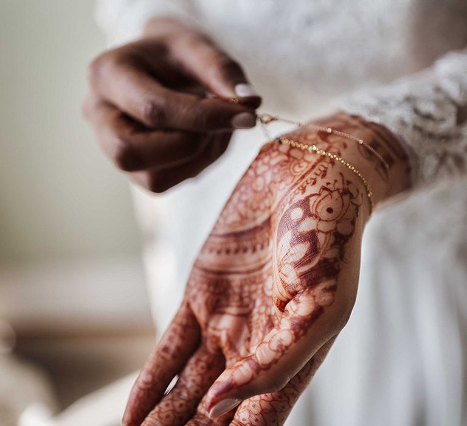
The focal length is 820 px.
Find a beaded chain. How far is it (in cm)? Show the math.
Position in the image: (327, 154)
Opposite edges: (259, 115), (389, 182)
Span in the image = sqrt((389 - 259)^2 + (182 - 115)^2) = 146 px
True span: about 6.6 cm
Distance = focal length * true span / span in the image = 820 * 6.6 / 146 = 37.1 cm
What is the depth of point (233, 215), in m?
0.385
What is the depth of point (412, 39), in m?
0.464
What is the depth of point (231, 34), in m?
0.526
